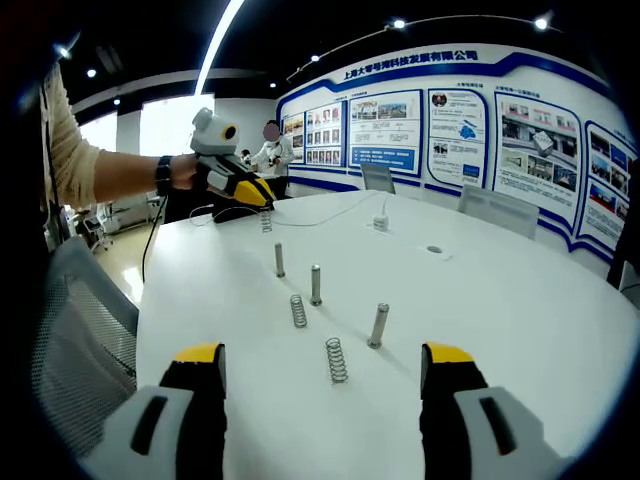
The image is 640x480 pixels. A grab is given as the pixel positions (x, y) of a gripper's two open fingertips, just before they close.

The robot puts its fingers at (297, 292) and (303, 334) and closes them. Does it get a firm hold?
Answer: Yes

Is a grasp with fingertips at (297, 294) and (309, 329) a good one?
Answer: Yes

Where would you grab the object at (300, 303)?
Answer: [[296, 292], [302, 334]]

